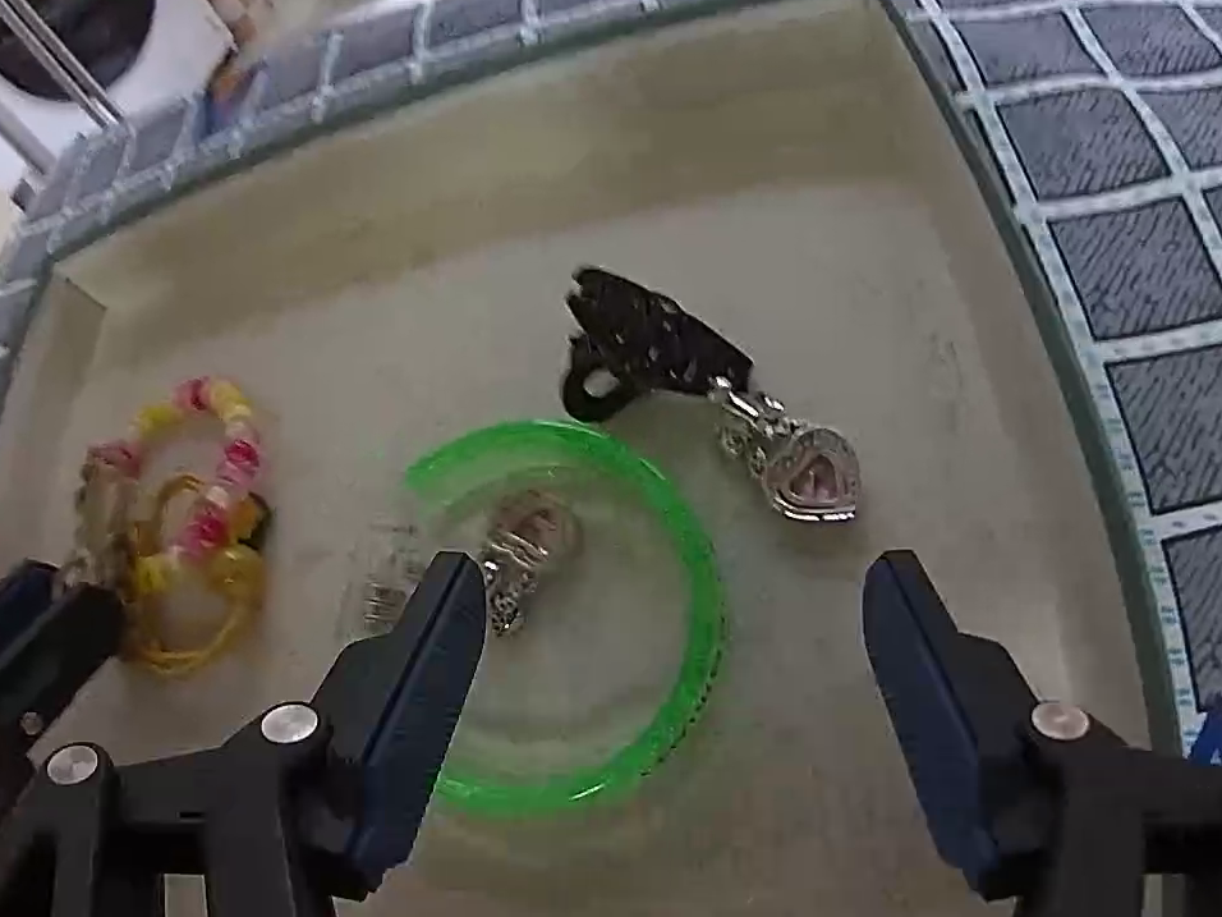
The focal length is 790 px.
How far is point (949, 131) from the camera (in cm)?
14.4
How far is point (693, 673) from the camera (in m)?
0.125
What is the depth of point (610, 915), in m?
0.115
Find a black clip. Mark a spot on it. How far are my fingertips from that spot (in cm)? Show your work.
Where the fingertips would meet: pixel (676, 588), depth ≈ 12.9 cm
Black clip: pixel (638, 337), depth ≈ 14.7 cm
Forward = object depth - fingertip depth = 14.7 - 12.9 = 1.8 cm
Right of the fingertips ≈ -0.7 cm
Down from the fingertips ≈ -4.3 cm
Total distance = √(forward² + right² + down²) = √(1.8² + (-0.7)² + (-4.3)²) = 4.7 cm
